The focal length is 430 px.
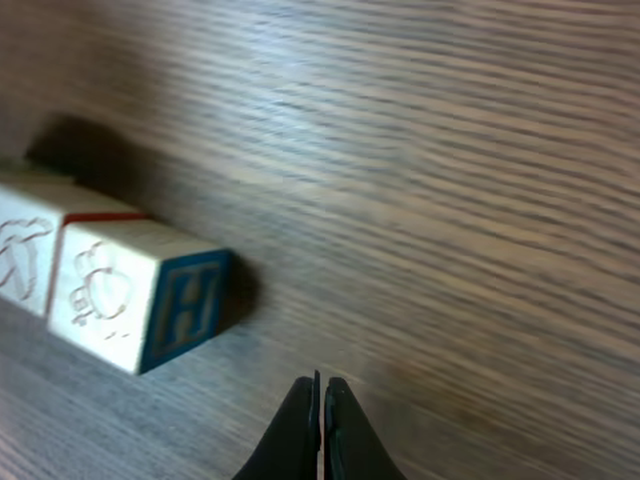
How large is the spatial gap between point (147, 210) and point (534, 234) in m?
0.11

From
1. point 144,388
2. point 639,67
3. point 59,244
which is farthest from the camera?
point 144,388

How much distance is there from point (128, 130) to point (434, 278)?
102 millimetres

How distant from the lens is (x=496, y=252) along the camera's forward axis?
99 millimetres

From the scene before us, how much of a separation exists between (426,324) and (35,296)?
100 mm

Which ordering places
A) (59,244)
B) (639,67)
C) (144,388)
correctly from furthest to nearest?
1. (144,388)
2. (59,244)
3. (639,67)

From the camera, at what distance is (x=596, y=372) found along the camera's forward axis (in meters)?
0.09

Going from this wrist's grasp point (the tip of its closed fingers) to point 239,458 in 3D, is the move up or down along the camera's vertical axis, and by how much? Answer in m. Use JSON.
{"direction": "down", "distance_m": 0.030}

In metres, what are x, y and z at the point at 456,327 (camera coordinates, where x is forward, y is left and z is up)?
(0.104, -0.033, -0.021)

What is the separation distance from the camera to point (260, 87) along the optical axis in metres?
0.12

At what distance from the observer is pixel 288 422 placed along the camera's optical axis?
7.1cm

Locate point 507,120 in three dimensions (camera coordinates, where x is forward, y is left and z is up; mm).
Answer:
(96, -42, 27)

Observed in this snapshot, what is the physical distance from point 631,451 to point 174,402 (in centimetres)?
12.1

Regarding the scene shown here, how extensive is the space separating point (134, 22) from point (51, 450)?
0.499 ft

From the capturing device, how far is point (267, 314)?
0.12 m

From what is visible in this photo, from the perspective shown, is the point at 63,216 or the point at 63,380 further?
the point at 63,380

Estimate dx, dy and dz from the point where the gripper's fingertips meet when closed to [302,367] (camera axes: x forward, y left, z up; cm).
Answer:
(2.4, 0.5, 0.0)

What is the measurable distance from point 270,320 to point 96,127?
0.08 metres

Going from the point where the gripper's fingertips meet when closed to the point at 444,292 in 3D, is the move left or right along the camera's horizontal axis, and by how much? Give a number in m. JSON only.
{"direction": "right", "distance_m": 0.030}

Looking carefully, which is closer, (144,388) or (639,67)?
(639,67)

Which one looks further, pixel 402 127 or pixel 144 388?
pixel 144 388

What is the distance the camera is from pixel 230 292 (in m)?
0.12

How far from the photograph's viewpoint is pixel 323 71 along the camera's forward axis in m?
0.11

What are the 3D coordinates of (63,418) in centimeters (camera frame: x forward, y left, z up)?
(15.4, 9.2, -6.4)

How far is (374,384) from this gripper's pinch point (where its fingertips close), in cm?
2.2

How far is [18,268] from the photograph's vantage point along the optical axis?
11.2 centimetres

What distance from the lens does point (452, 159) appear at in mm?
101
